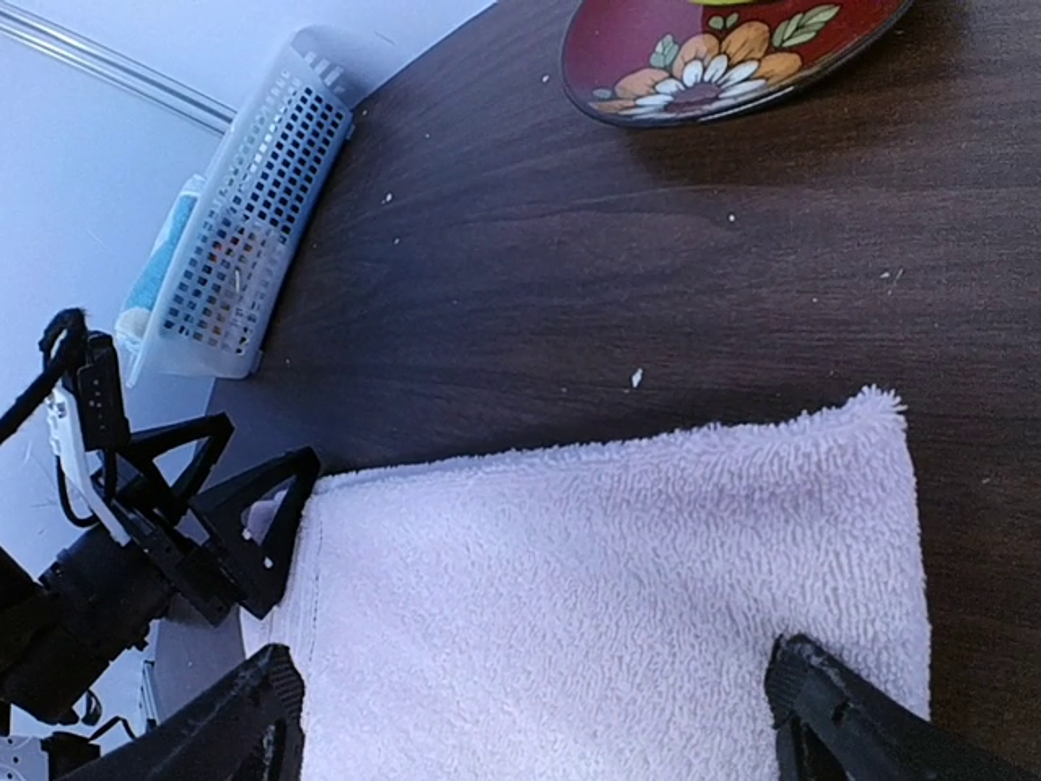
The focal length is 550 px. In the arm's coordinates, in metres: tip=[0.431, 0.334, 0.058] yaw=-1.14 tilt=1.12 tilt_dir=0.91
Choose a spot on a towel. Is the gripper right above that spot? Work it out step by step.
Towel: at (561, 614)
Going straight down, the gripper lands at: (649, 674)
Gap right in the picture ≈ -0.025 m
Gap up in the picture ≈ 0.018 m
Picture right, in the arm's axes = (cos(yaw), sin(yaw)) = (cos(-1.14), sin(-1.14)) = (0.418, -0.909)
Picture up, in the arm's axes = (-sin(yaw), cos(yaw)) = (0.909, 0.418)
Move = gap right × picture right + gap up × picture up = -0.025 × (0.418, -0.909) + 0.018 × (0.909, 0.418) = (0.006, 0.030) m
Target = tip + move = (0.431, 0.334) + (0.006, 0.030) = (0.437, 0.364) m
Length of the move = √(0.006² + 0.030²) = 0.031 m
Lined up (within 0.02 m)? 0.031 ≥ 0.02, so no
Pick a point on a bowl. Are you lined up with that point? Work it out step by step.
Bowl: at (648, 64)
Going straight down, the gripper lands at: (649, 674)
Gap right in the picture ≈ 0.039 m
Gap up in the picture ≈ 0.195 m
Picture right, in the arm's axes = (cos(yaw), sin(yaw)) = (cos(-1.14), sin(-1.14)) = (0.418, -0.909)
Picture up, in the arm's axes = (-sin(yaw), cos(yaw)) = (0.909, 0.418)
Move = gap right × picture right + gap up × picture up = 0.039 × (0.418, -0.909) + 0.195 × (0.909, 0.418) = (0.194, 0.046) m
Target = tip + move = (0.431, 0.334) + (0.194, 0.046) = (0.625, 0.380) m
Length of the move = √(0.194² + 0.046²) = 0.199 m
Lined up (within 0.02 m)? 0.199 ≥ 0.02, so no
